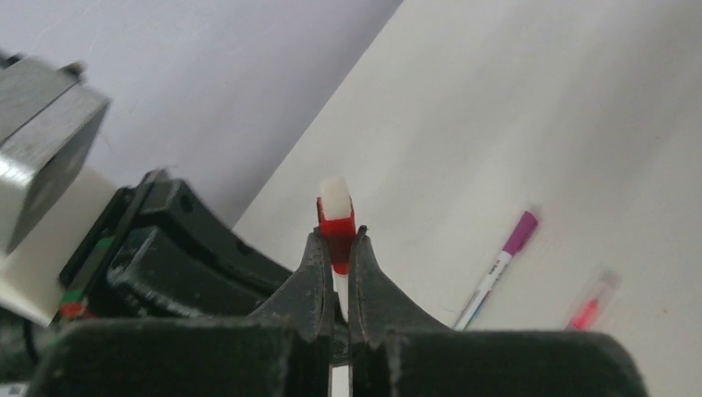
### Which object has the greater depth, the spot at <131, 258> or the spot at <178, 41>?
The spot at <178, 41> lies farther out.

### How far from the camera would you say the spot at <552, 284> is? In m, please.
0.319 m.

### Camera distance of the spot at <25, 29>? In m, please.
Around 0.467 m.

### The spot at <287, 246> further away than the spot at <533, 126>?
yep

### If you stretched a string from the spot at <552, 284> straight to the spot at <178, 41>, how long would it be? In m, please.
They're about 0.563 m apart.

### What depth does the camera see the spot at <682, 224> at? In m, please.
Its depth is about 0.287 m.

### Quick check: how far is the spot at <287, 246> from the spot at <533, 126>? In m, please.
That's roughly 0.328 m.

